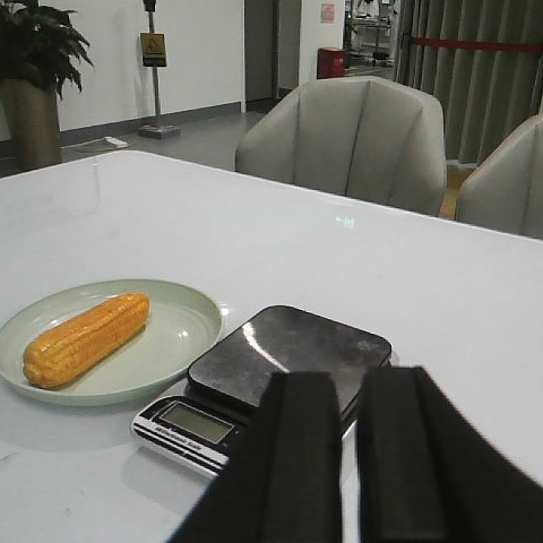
### What's the camera depth reading for the scale? Report lengths in cm.
48.2 cm

### open gripper how much for the corn? Report lengths in cm.
4.7 cm

### Next: overall length of the corn. Report lengths in cm.
12.5 cm

### What is the depth value of the corn? Report lengths in cm.
48.2 cm

